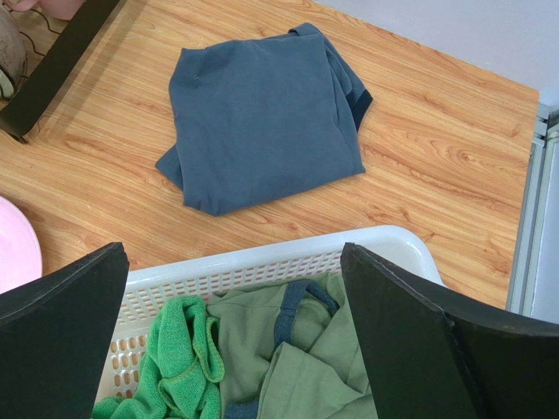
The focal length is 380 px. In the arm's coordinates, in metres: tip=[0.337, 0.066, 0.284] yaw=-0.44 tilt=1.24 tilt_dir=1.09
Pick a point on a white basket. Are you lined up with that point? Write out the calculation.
White basket: at (307, 256)
Going straight down, the gripper lands at: (210, 305)
Gap right in the picture ≈ 0.080 m
Gap up in the picture ≈ 0.039 m
Picture right, in the arm's axes = (cos(yaw), sin(yaw)) = (cos(-0.44), sin(-0.44)) = (0.905, -0.426)
Picture up, in the arm's axes = (-sin(yaw), cos(yaw)) = (0.426, 0.905)
Move = gap right × picture right + gap up × picture up = 0.080 × (0.905, -0.426) + 0.039 × (0.426, 0.905) = (0.089, 0.001) m
Goal = tip + move = (0.337, 0.066) + (0.089, 0.001) = (0.426, 0.067) m
Length of the move = √(0.089² + 0.001²) = 0.089 m
Lined up (within 0.02 m)? 0.089 ≥ 0.02, so no
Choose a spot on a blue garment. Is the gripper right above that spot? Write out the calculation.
Blue garment: at (271, 98)
Going straight down, the gripper lands at: (210, 305)
Gap right in the picture ≈ 0.066 m
Gap up in the picture ≈ 0.242 m
Picture right, in the arm's axes = (cos(yaw), sin(yaw)) = (cos(-0.44), sin(-0.44)) = (0.905, -0.426)
Picture up, in the arm's axes = (-sin(yaw), cos(yaw)) = (0.426, 0.905)
Move = gap right × picture right + gap up × picture up = 0.066 × (0.905, -0.426) + 0.242 × (0.426, 0.905) = (0.163, 0.191) m
Goal = tip + move = (0.337, 0.066) + (0.163, 0.191) = (0.500, 0.257) m
Length of the move = √(0.163² + 0.191²) = 0.251 m
Lined up (within 0.02 m)? 0.251 ≥ 0.02, so no
